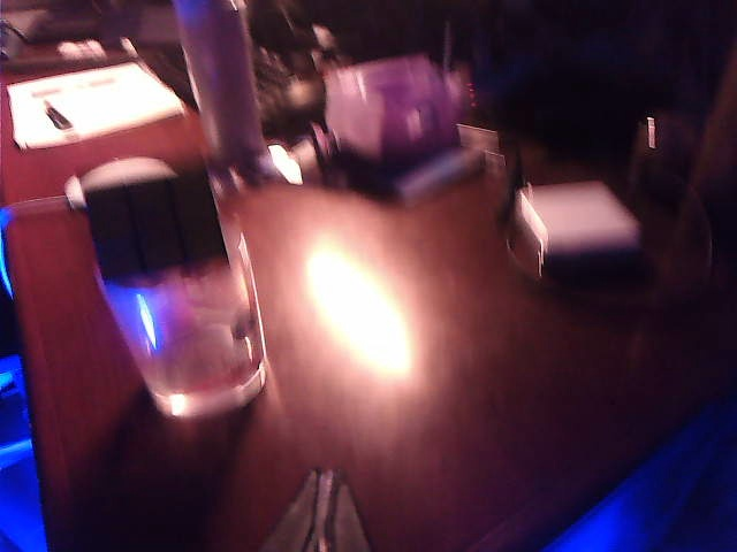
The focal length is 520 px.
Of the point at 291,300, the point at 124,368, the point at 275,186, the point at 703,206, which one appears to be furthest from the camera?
the point at 275,186

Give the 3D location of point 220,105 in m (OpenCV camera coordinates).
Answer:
(-0.168, -0.184, 0.570)

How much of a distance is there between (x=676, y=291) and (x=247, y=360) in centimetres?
31.1

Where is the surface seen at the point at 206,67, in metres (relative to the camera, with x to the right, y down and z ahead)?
(-0.175, -0.215, 0.546)

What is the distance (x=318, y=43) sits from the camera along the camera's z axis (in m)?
0.958

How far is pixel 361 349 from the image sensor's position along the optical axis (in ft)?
1.152

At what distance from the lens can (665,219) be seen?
0.475m

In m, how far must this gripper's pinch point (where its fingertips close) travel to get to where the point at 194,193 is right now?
0.197

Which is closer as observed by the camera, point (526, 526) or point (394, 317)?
point (526, 526)

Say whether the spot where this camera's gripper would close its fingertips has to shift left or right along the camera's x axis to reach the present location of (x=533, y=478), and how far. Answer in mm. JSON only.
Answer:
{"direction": "right", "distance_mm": 90}

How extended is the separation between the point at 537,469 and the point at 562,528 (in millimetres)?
29

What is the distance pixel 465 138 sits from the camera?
0.621 meters

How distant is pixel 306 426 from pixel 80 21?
1.252 meters

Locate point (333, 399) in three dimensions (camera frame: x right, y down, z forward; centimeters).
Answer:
(-2.5, 7.6, 31.5)

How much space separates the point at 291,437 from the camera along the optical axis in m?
0.293

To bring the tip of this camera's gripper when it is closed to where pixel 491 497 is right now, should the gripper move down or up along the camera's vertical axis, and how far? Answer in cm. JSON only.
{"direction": "down", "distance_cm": 7.4}

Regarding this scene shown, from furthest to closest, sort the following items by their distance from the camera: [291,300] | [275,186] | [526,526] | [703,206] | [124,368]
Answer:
[275,186] → [703,206] → [291,300] → [124,368] → [526,526]

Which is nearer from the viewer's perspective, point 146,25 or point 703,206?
point 703,206

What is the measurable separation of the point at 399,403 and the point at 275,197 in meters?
0.299

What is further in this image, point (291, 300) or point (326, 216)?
point (326, 216)

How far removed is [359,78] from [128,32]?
809mm

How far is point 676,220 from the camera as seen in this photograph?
472 millimetres

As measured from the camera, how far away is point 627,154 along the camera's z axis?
0.588 metres

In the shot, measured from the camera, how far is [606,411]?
0.302 meters

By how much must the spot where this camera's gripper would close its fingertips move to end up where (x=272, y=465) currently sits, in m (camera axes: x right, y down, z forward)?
(-0.046, 0.064, 0.184)

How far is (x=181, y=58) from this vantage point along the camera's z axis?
0.920 meters

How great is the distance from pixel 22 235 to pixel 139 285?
31.6 centimetres
